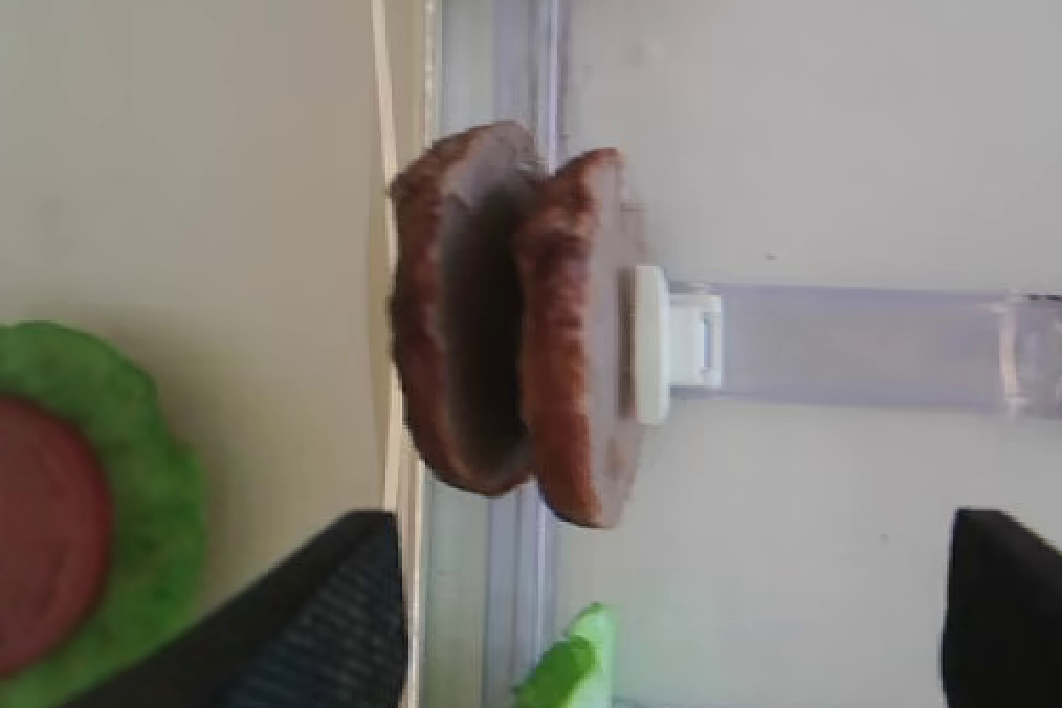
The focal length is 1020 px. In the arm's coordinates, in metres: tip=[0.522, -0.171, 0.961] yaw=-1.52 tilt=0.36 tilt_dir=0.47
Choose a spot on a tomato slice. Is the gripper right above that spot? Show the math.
Tomato slice: at (53, 484)
Where the gripper would land: (759, 422)
Error right in the image ~ -0.197 m
Error up in the image ~ -0.019 m
Image right, in the arm's axes = (cos(yaw), sin(yaw)) = (cos(-1.52), sin(-1.52)) = (0.051, -0.999)
Image up, in the arm's axes = (-sin(yaw), cos(yaw)) = (0.999, 0.051)
Move = error right * image right + error up * image up = -0.197 * (0.051, -0.999) + (-0.019) * (0.999, 0.051) = (-0.029, 0.196) m
New position = tip + move = (0.522, -0.171) + (-0.029, 0.196) = (0.493, 0.025) m
Length of the move = sqrt((-0.029)**2 + 0.196**2) = 0.198 m
Lined up (within 0.02 m)? 0.198 >= 0.02, so no
